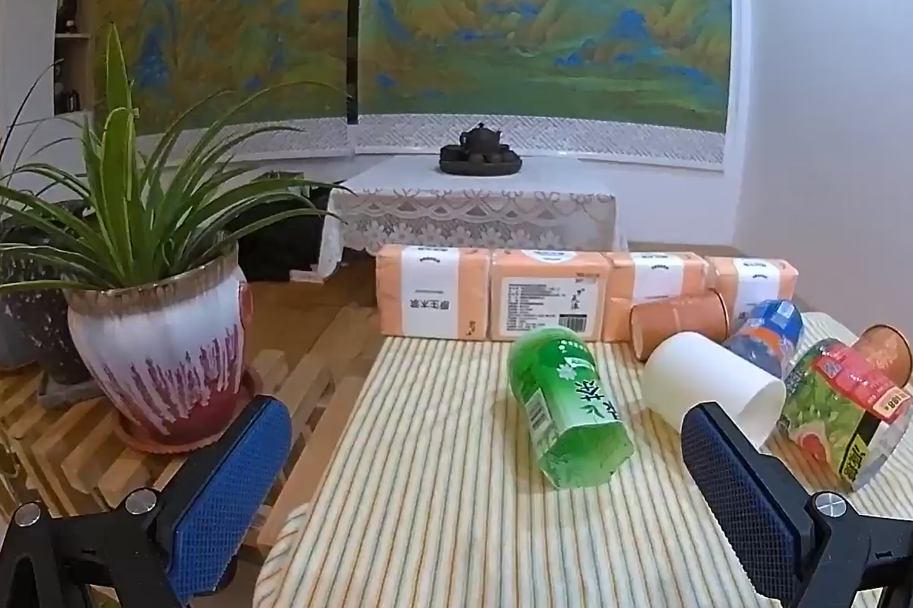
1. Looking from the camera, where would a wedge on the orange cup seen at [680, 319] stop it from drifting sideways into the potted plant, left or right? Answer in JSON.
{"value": "left"}
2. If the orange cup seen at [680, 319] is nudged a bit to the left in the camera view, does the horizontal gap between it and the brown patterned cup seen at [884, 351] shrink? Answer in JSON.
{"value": "no"}
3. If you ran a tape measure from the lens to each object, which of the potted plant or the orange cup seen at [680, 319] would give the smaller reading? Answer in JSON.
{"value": "the potted plant"}
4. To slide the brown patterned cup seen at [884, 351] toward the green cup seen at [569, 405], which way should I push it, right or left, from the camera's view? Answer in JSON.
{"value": "left"}
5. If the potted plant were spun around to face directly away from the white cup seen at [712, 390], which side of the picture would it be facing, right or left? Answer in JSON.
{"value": "left"}
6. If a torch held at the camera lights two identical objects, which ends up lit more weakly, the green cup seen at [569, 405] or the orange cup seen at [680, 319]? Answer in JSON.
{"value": "the orange cup"}
